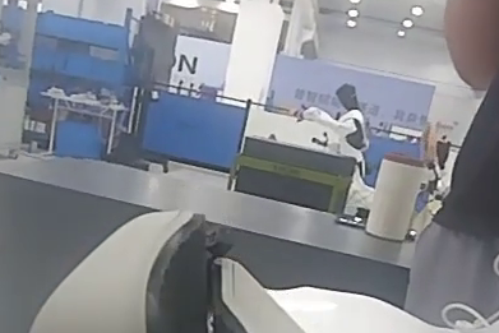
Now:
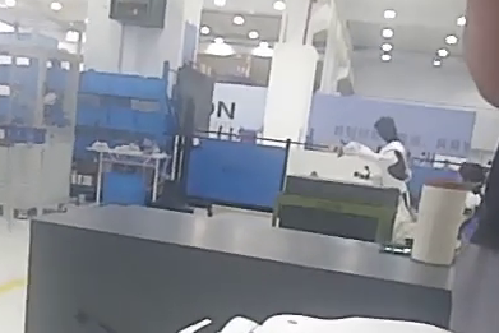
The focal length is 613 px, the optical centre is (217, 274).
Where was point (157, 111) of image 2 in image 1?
[116, 60]
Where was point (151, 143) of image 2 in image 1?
[108, 93]
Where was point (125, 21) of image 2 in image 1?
out of view
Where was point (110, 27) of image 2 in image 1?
out of view
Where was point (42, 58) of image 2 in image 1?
out of view
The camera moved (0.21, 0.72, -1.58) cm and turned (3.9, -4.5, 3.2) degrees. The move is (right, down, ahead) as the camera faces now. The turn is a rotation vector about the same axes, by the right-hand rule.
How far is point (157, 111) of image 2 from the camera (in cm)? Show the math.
Match in image 1: (116, 60)
Lens distortion: small
Corrected for the turn = (116, 60) rotated by (-3.9, 4.5, -3.2) degrees = (156, 112)
Parallax in x = 156 − 157 = -1 px, too small to triangulate
Depth ≈ 585.1 cm
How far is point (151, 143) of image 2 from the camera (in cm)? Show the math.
Match in image 1: (108, 93)
Lens distortion: small
Corrected for the turn = (108, 93) rotated by (-3.9, 4.5, -3.2) degrees = (150, 144)
Parallax in x = 150 − 151 = -1 px, too small to triangulate
Depth ≈ 596.5 cm
